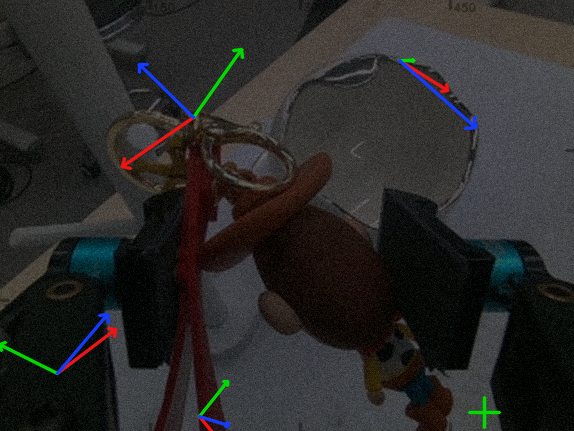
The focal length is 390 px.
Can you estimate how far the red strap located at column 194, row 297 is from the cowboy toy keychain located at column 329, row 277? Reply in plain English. The cowboy toy keychain located at column 329, row 277 and the red strap located at column 194, row 297 are 3.0 cm apart.
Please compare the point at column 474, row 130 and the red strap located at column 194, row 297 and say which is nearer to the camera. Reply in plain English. Between the point at column 474, row 130 and the red strap located at column 194, row 297, the one more in the foreground is the red strap located at column 194, row 297.
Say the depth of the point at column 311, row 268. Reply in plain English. The point at column 311, row 268 sits 9.1 cm from the camera.
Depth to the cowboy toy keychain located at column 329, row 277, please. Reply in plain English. The image puts the cowboy toy keychain located at column 329, row 277 at a depth of 8.9 cm.
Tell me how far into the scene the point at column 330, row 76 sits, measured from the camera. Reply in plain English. The distance between the lens and the point at column 330, row 76 is 25.3 cm.
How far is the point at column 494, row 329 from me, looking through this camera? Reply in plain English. The distance from the camera to the point at column 494, row 329 is 27.5 cm.
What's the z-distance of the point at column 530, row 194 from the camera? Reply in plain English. Measured from the camera, the point at column 530, row 194 is 33.7 cm away.
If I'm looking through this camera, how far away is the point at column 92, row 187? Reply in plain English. The point at column 92, row 187 lies at roughly 120.5 cm from the camera.
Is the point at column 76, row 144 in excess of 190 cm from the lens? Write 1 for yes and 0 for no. 0
